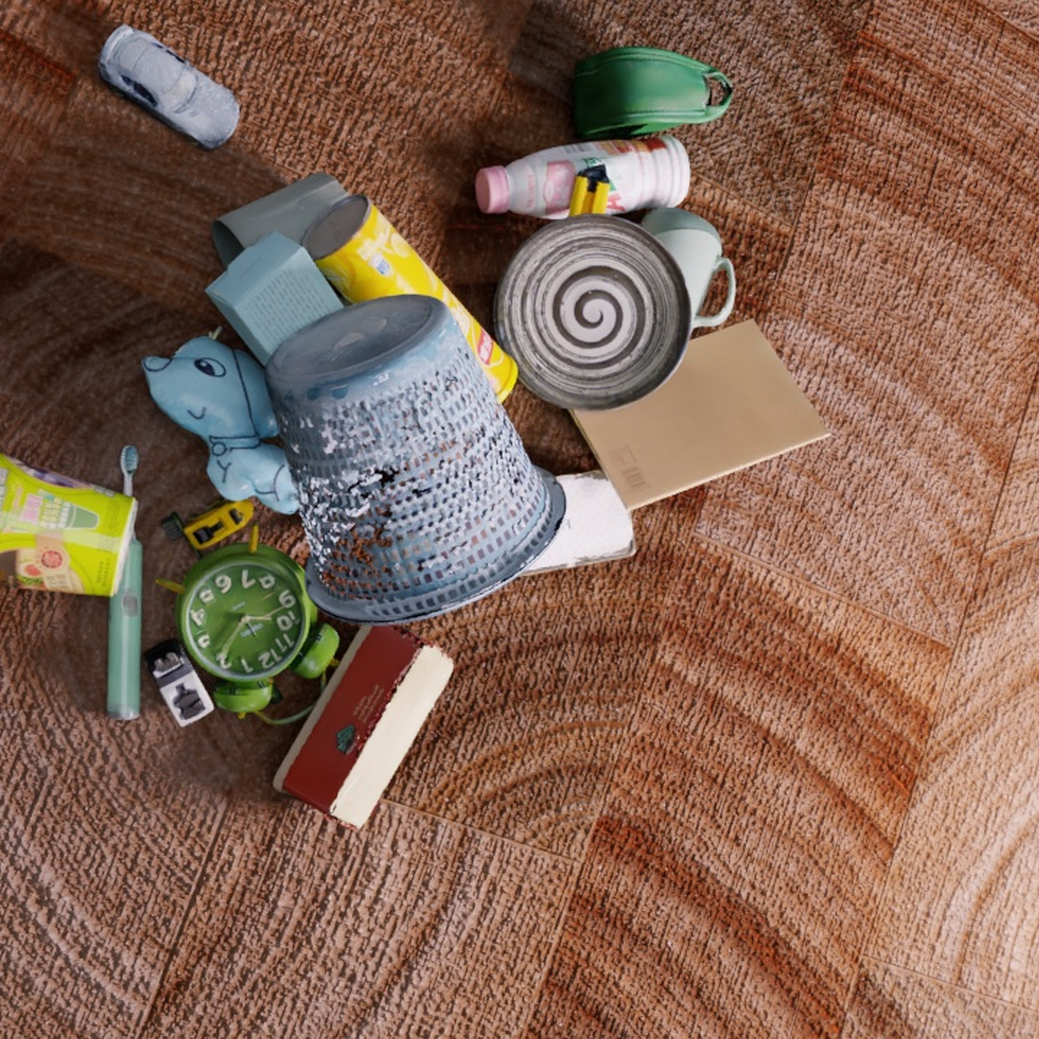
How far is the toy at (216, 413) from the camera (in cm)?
110.0
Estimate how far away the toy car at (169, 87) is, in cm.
110.5
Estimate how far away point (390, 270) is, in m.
1.080
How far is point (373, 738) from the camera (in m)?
1.077
